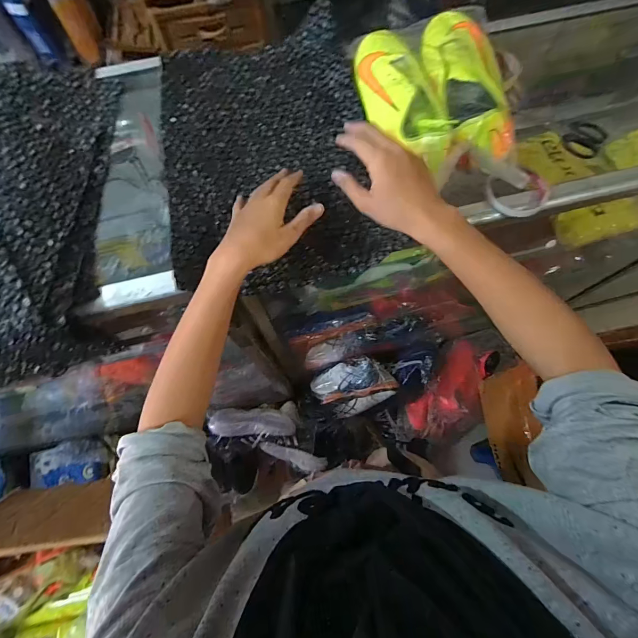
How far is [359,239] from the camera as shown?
1.493 ft

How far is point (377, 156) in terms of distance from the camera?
0.34 m

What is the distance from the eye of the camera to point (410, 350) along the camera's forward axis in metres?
1.18

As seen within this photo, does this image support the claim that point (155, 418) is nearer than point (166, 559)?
No

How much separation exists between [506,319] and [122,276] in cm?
45.0

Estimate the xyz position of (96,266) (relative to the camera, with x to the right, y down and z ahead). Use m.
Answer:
(-0.283, -0.067, 0.437)

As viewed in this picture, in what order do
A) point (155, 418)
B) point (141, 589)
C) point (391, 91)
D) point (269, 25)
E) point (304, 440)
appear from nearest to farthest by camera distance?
point (141, 589), point (155, 418), point (391, 91), point (304, 440), point (269, 25)

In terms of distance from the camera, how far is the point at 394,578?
262 millimetres

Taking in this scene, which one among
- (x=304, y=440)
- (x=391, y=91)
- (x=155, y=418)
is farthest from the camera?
(x=304, y=440)

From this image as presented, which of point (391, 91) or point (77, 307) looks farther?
point (391, 91)

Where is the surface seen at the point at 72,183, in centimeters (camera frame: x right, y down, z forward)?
(-32.9, -18.0, 45.9)

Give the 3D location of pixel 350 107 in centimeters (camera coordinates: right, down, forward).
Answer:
(4.8, -32.0, 51.9)

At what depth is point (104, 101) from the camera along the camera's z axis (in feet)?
1.76

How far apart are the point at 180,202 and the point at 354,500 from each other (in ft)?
1.34

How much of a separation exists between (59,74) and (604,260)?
4.126ft

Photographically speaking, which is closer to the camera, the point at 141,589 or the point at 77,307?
the point at 141,589

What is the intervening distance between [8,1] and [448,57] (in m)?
1.73

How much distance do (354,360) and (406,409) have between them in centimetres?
28.1

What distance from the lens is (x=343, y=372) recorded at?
1.13m

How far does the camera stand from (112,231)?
1.565 feet

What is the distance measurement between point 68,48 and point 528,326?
2.02 metres

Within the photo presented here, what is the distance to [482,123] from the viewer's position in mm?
407

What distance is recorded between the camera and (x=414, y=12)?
572 millimetres
